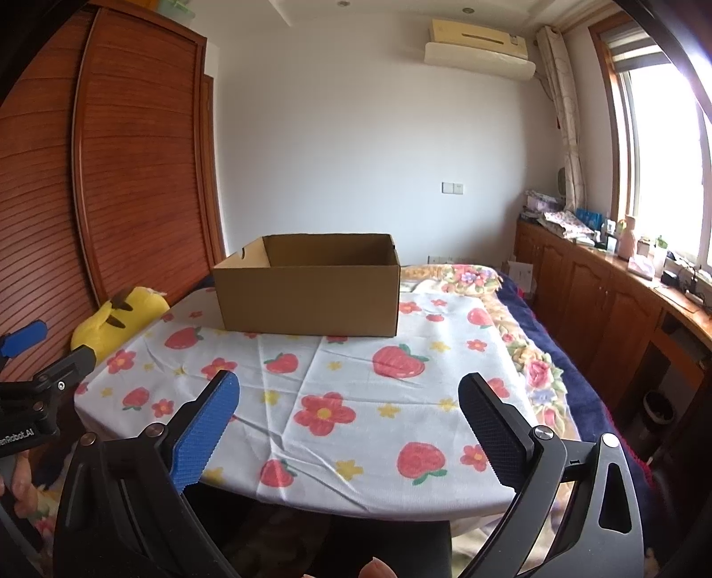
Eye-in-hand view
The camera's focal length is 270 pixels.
<question>For the log: distance between the open brown cardboard box at (312,294) and the strawberry-and-flower cloth at (356,400) in meters?</question>
<answer>0.177 meters.</answer>
<question>What's the depth of the floral bedspread at (539,375) in this frame in meters?</question>
<answer>0.651 meters.</answer>
<question>Which is the more distant of point (218,101) and the open brown cardboard box at (312,294)?</question>
<answer>Point (218,101).</answer>
<question>Where along the depth axis is the yellow plush toy at (116,325), counting from the camera in meters?</question>
<answer>0.577 meters.</answer>
